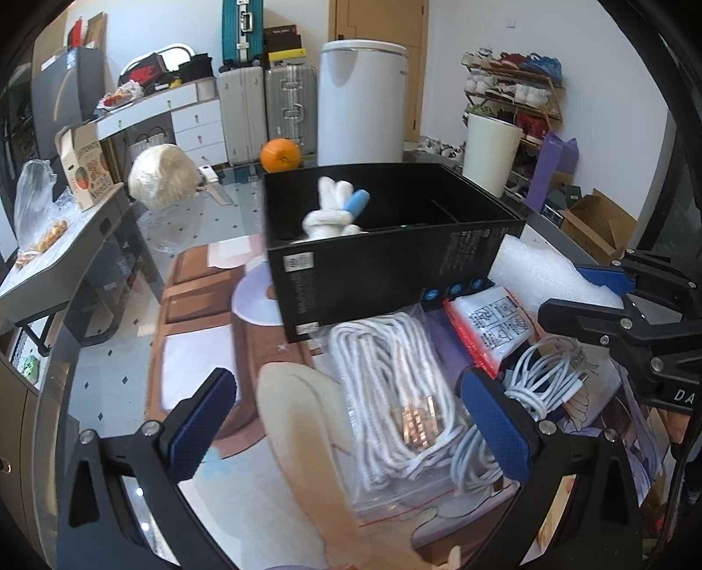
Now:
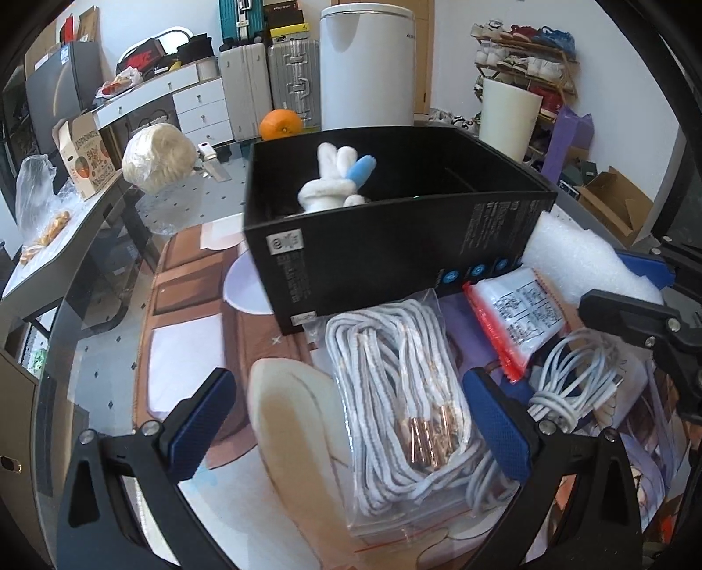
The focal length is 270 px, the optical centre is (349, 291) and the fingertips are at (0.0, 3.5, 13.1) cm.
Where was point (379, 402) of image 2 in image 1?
[376, 393]
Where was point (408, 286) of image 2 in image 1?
[397, 301]
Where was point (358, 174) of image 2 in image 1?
[354, 206]
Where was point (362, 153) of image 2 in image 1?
[357, 187]
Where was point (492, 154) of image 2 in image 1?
[472, 188]
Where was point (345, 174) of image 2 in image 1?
[343, 206]
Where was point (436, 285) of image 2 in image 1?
[420, 301]
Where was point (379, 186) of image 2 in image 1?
[372, 215]
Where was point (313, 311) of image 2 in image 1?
[315, 321]
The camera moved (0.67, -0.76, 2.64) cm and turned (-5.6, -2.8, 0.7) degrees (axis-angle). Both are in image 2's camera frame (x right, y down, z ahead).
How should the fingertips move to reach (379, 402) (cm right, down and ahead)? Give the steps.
In image 1: (376, 393)
Lens distortion: small
Without the rotation = (376, 393) rotated by (5.6, 2.8, -0.7) degrees = (389, 364)
Shift in y = 364 - 402 = -38 px
Pixels from centre = 364 - 291 = 73 px
Depth = (focal length × move down - pixels from centre × move ahead) / shift = (270 × (-0.76) - 73 × 2.64) / (-38) = (-205.2 - 192.72) / (-38) = -397.92 / (-38) = 10.5 cm
Right of the camera ≈ 1.2 cm
Down from the camera ≈ 4.6 cm
Offset = (right, down, depth) - fingertips = (1.2, 4.6, 10.5) - (0.0, 3.5, 13.1) = (1.2, 1.1, -2.6) cm
Is that point where the fingertips would close? maybe
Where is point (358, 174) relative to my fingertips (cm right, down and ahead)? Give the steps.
In image 1: (354, 206)
Lens distortion: small
Without the rotation = (354, 206) rotated by (5.6, 2.8, -0.7) degrees = (366, 176)
Shift in x = 366 - 358 = 8 px, too small to triangulate
Estimated depth ≈ 16.2 cm
Right of the camera ≈ 0.6 cm
Down from the camera ≈ -7.5 cm
Offset = (right, down, depth) - fingertips = (0.6, -7.5, 16.2) - (0.0, 3.5, 13.1) = (0.6, -11.0, 3.1) cm
Is that point where the fingertips would close? no
